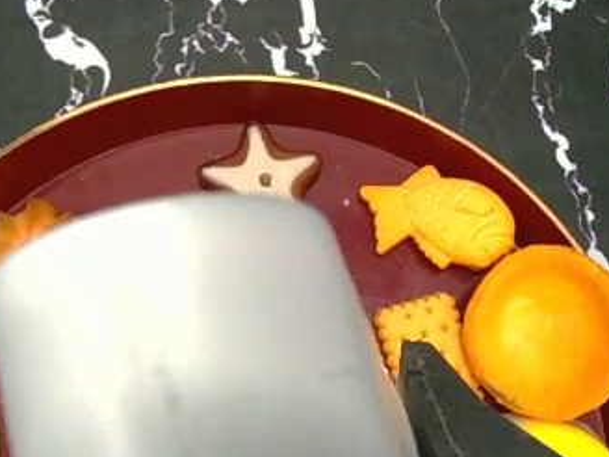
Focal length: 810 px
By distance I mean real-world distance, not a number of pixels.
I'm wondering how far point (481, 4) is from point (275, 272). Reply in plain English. Around 30.4 cm.
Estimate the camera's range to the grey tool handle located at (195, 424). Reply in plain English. Maybe 8.0 cm.
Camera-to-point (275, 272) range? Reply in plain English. Estimated at 9.0 cm.
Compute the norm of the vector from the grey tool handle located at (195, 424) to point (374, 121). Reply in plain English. Just about 25.6 cm.
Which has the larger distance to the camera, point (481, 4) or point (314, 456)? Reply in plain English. That would be point (481, 4).
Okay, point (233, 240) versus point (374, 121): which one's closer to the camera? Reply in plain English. It's point (233, 240).
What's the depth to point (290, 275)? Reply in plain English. 9.1 cm, roughly.
